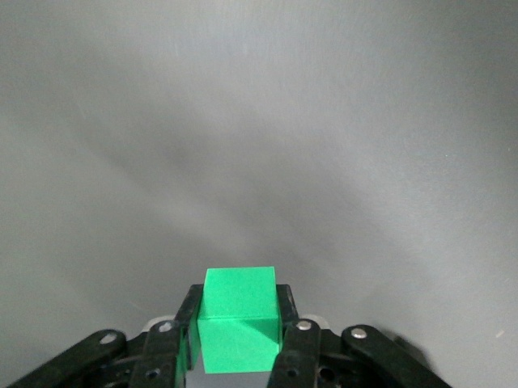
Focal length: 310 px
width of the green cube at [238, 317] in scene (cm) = 3.4
